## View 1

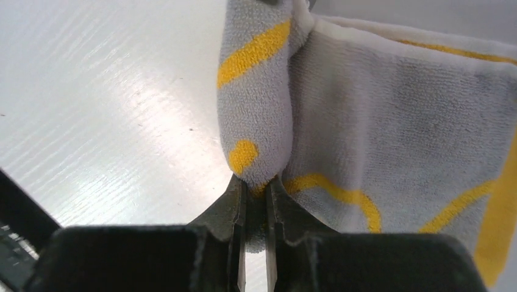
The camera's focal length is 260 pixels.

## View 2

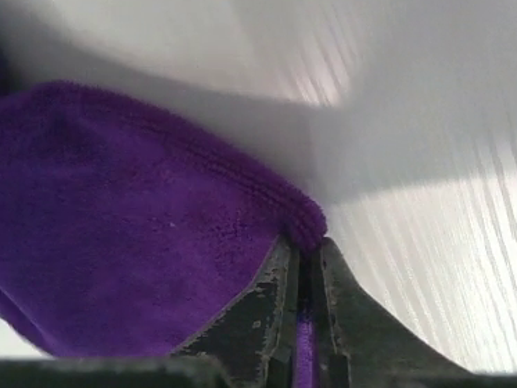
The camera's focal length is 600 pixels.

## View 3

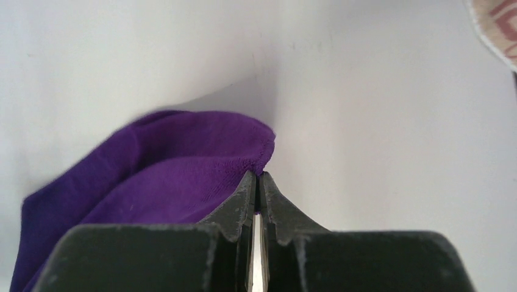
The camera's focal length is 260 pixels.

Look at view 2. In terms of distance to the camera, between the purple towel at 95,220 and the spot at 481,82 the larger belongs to the purple towel at 95,220.
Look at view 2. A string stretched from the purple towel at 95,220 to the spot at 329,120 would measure eight centimetres.
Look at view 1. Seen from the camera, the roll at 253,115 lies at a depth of eleven centimetres.
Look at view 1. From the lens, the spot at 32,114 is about sixteen centimetres away.
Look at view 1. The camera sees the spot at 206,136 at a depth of sixteen centimetres.
